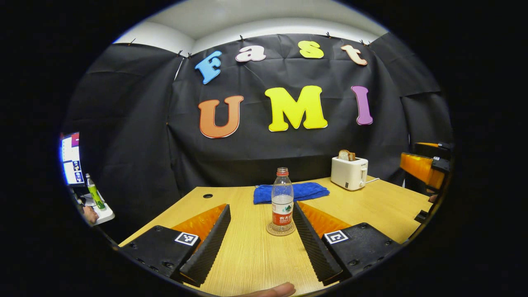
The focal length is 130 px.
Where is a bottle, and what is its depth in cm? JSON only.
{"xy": [283, 188], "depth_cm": 28.1}
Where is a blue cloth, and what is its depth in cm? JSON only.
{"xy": [308, 190], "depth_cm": 48.9}
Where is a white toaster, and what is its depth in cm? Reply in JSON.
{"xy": [349, 170], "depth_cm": 46.4}
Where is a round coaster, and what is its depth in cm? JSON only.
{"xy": [270, 230], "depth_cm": 27.8}
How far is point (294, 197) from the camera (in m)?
0.456
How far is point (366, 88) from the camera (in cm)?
54.3
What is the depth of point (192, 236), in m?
0.062
